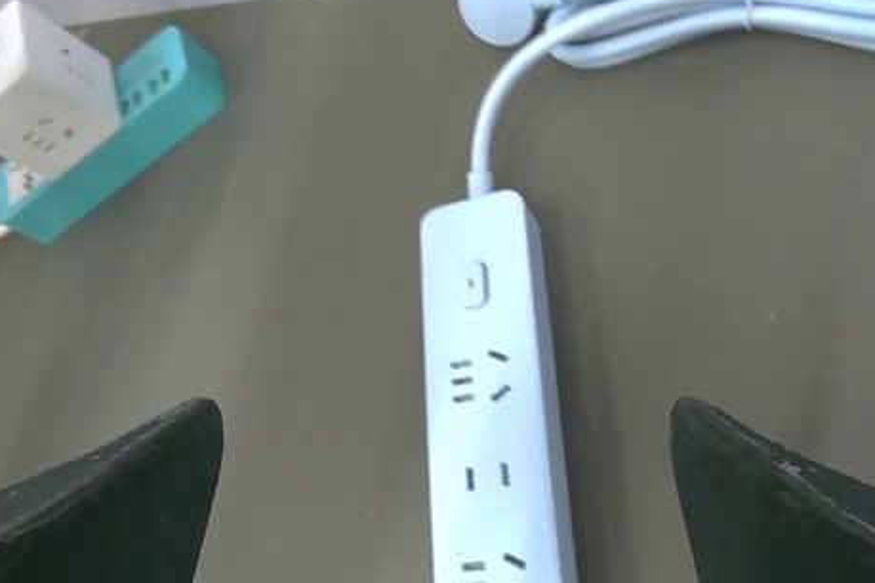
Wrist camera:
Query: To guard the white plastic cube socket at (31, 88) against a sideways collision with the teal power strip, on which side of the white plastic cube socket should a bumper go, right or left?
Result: right
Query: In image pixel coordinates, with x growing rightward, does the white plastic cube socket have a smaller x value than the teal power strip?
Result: yes
